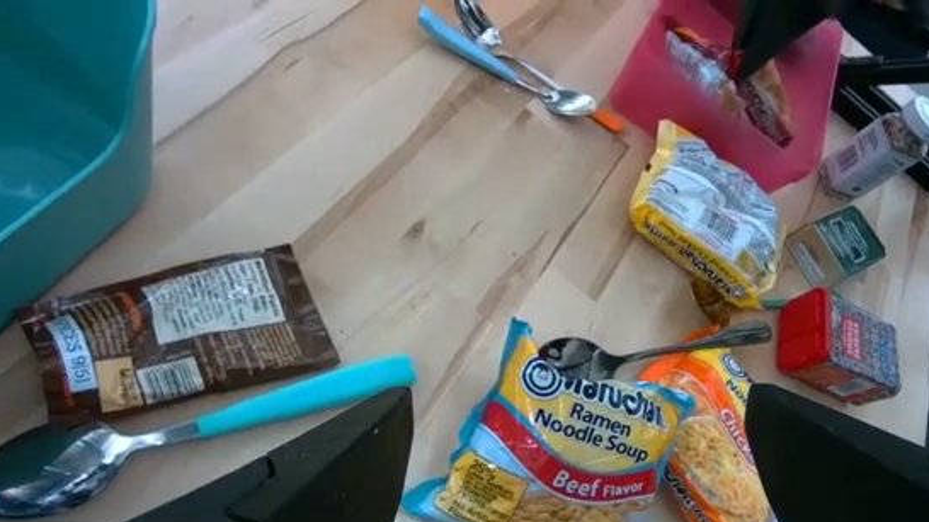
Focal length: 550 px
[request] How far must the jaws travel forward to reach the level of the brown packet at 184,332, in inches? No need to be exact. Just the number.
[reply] 6
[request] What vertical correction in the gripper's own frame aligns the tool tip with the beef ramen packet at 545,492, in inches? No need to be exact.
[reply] 5 down
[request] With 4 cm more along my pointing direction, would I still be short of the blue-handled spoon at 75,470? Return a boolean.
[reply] true
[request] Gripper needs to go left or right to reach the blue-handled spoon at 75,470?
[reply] left
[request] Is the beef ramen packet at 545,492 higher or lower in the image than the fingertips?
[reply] lower
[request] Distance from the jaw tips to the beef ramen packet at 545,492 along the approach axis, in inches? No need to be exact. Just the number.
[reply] 5
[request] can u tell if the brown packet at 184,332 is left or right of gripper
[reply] left
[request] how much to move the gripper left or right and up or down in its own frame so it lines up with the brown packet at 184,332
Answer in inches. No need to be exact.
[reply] 7 left, then 2 down
